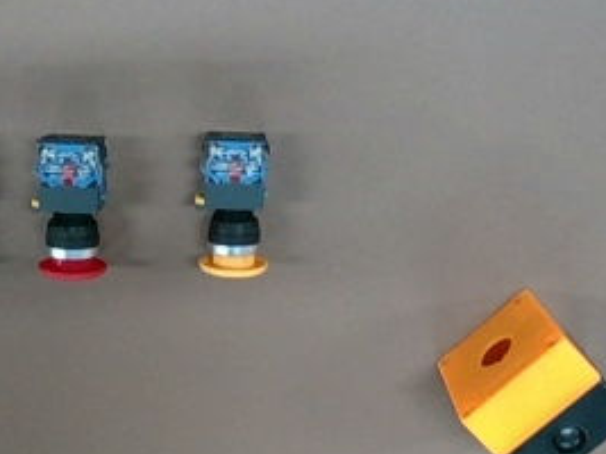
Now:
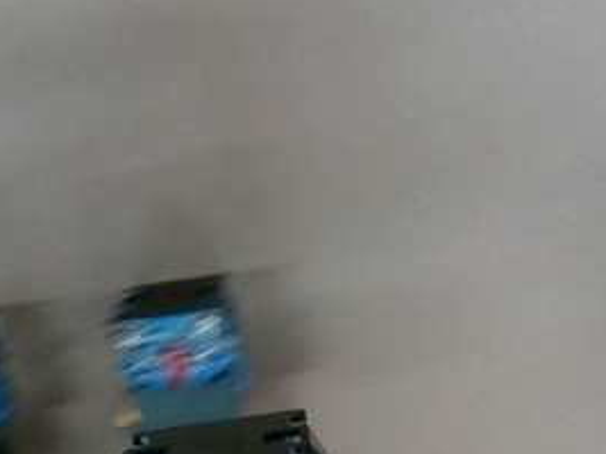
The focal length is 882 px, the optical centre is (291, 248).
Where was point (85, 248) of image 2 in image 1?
[29, 105]
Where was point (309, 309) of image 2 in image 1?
[150, 166]
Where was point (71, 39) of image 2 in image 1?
out of view
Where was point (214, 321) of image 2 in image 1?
[97, 152]
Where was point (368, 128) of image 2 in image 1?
[200, 67]
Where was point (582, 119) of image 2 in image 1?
[313, 85]
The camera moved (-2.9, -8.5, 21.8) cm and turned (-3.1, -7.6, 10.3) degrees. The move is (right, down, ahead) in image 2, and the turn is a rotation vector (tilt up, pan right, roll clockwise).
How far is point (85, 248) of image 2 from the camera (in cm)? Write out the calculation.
Same point in image 1: (29, 105)
Lens distortion: small
Without the rotation = (29, 105) rotated by (3.1, 7.6, -10.3) degrees = (125, 99)
Disparity in y = 99 - 248 = -149 px
Pixels from centre = 99 - 248 = -149 px
Depth = (focal length · move down - pixels from centre · move ahead) / disparity = (882 · (-8.5) - (-149) · 21.8) / (-149) = (-7497 - (-3248.2)) / (-149) = -4248.8 / (-149) = 28.5 cm
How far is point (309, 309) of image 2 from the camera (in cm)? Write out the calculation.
Same point in image 1: (150, 166)
Lens distortion: small
Without the rotation = (150, 166) rotated by (3.1, 7.6, -10.3) degrees = (251, 135)
Disparity in y = 135 - 309 = -174 px
Pixels from centre = 135 - 248 = -113 px
Depth = (focal length · move down - pixels from centre · move ahead) / disparity = (882 · (-8.5) - (-113) · 21.8) / (-174) = (-7497 - (-2463.4)) / (-174) = -5033.6 / (-174) = 28.9 cm
